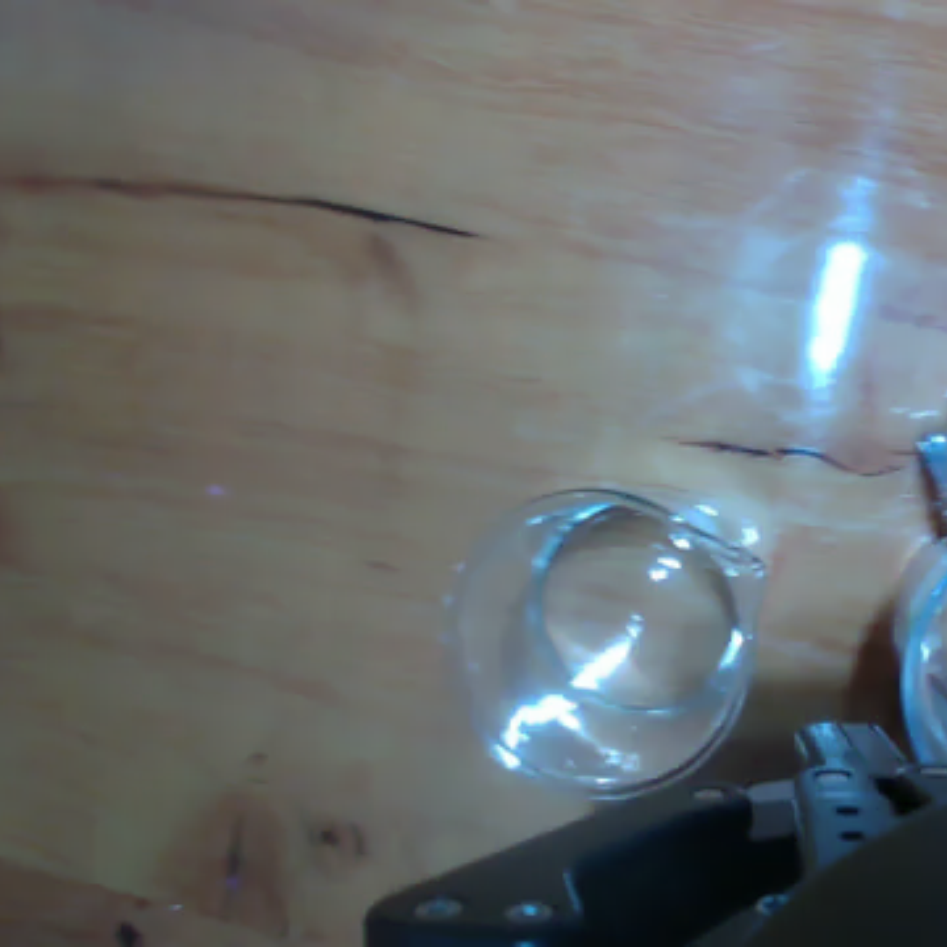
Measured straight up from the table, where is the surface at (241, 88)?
0.0 in
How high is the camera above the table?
16.8 in
